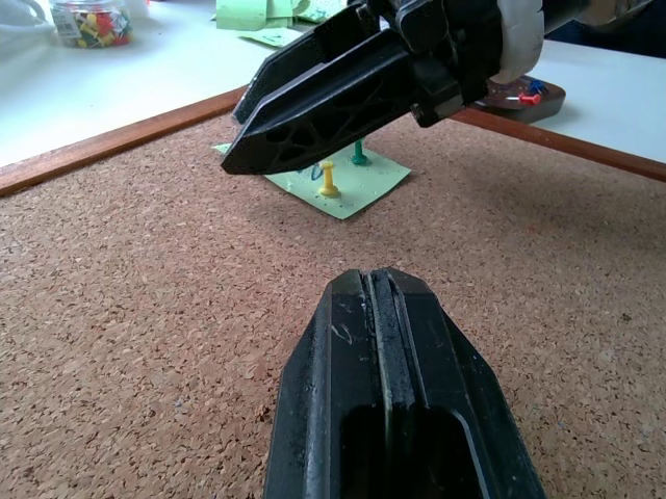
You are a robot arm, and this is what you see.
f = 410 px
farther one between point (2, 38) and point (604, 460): point (2, 38)
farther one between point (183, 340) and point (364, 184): point (364, 184)
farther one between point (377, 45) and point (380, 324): point (377, 45)
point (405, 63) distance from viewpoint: 13.2 cm
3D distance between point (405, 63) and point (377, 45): 1.3 cm
